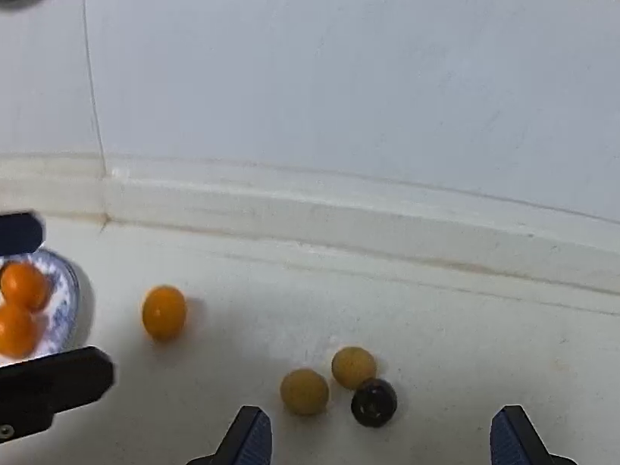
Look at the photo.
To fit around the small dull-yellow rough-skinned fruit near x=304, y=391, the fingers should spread 2.8 cm.
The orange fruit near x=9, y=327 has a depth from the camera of 24.3 cm.
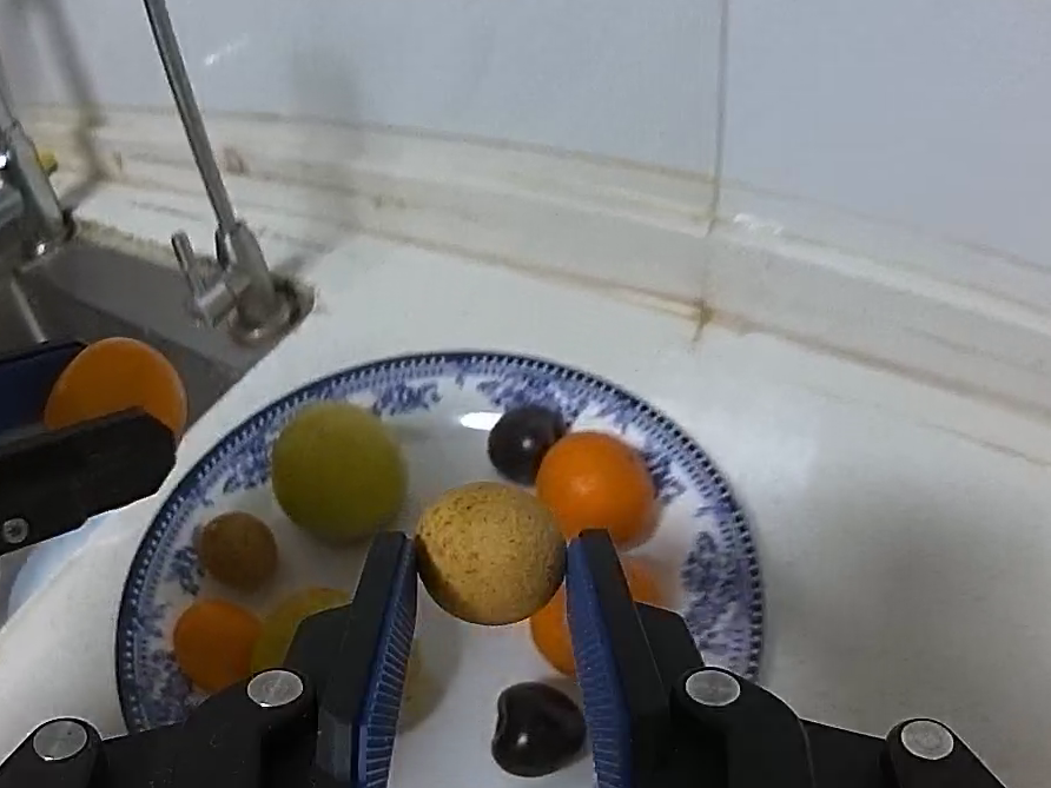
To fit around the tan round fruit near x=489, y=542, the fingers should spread 2.4 cm.
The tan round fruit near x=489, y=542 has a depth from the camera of 11.2 cm.
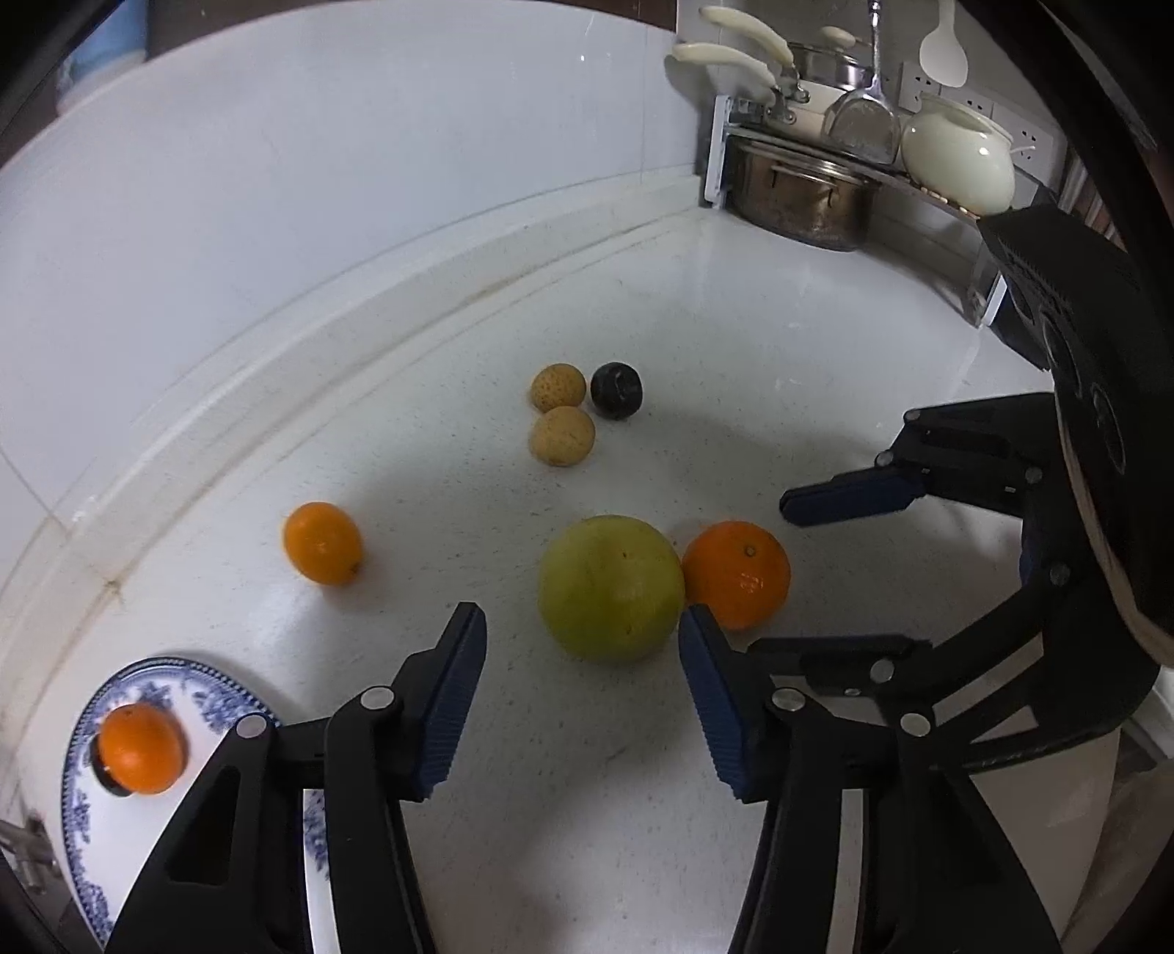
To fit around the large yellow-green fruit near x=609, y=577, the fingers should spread 4.5 cm.
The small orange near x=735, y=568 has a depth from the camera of 13.9 cm.
